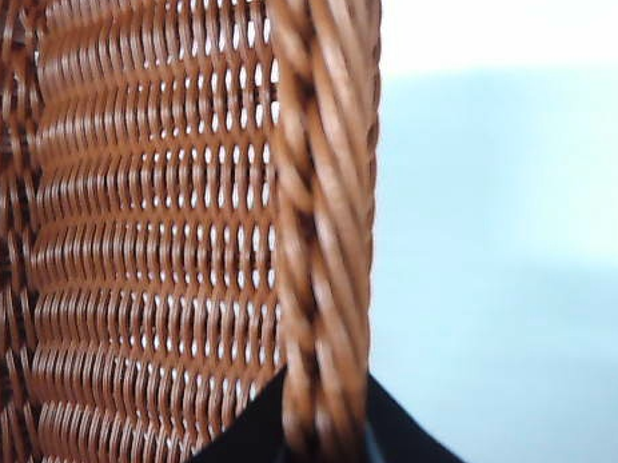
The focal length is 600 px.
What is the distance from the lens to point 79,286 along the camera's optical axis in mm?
238

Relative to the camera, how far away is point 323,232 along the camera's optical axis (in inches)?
3.93

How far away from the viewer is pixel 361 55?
9.8 cm

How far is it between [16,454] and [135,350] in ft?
0.263

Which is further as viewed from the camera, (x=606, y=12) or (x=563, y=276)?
(x=606, y=12)

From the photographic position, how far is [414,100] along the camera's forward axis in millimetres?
379

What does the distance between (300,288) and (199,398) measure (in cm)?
11.6

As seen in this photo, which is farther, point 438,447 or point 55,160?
point 55,160

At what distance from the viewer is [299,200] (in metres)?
0.101

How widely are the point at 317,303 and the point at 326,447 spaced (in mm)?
25

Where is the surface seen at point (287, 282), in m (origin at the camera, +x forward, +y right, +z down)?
(0.102, -0.004, 0.009)

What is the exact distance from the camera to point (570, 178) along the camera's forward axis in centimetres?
32.0

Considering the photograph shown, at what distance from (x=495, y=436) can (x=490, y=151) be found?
0.158 m

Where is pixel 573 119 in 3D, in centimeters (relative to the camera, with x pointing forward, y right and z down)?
(33.4, 14.6, -6.2)

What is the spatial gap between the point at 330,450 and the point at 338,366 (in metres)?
0.014

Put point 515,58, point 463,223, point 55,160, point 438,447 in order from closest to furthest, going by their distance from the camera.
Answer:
point 438,447
point 55,160
point 463,223
point 515,58

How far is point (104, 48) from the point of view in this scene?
0.767ft

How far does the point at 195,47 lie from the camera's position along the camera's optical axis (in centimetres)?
21.0

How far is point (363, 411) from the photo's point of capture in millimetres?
104

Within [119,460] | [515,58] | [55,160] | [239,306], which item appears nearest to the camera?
[239,306]

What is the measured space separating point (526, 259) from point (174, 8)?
0.207 metres

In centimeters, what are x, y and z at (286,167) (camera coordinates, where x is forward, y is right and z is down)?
(10.0, -0.4, -1.1)

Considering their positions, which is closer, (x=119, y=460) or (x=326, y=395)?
(x=326, y=395)
